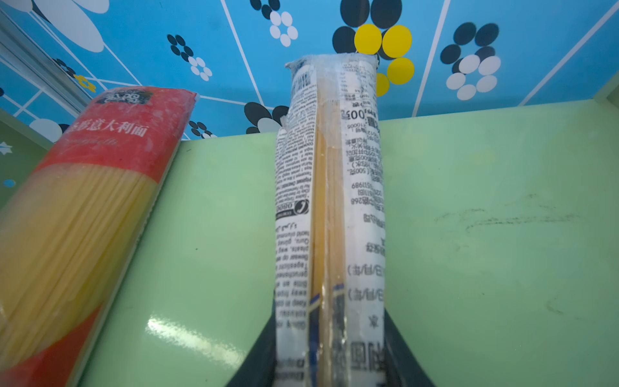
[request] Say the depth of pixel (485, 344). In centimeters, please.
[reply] 10.3 cm
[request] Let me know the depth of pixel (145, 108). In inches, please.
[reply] 7.0 in
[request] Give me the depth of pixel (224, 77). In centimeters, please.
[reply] 35.2 cm
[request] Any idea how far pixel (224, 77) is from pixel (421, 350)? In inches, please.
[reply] 15.9 in
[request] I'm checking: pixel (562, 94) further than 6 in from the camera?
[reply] yes
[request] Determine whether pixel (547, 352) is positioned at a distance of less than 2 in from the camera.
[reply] no
